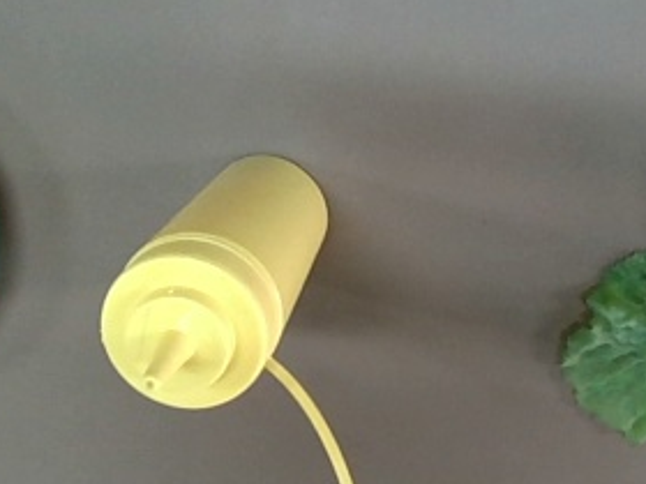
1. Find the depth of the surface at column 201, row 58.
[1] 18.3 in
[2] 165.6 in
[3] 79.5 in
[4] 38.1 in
1
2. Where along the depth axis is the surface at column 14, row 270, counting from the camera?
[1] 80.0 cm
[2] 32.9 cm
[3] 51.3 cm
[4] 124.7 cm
3
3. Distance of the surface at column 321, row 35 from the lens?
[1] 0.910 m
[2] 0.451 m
2
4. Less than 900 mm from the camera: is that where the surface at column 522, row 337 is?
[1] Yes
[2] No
1
